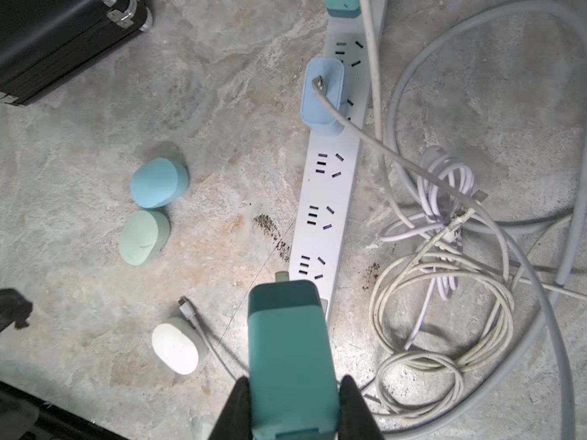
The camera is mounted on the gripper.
Where would you grab the green earbud case @ (143, 237), its left or right side, to pull it out toward the nearest side edge of the image? Return JSON.
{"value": "left"}
In standard image coordinates, is the x value of the black case @ (37, 26) less than half the image width? Return JSON.
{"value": "yes"}
Which side should I shove the white earbud case @ (176, 344) from, left or right, so it slides out of the frame across the more distant side edge? Return JSON.
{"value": "left"}
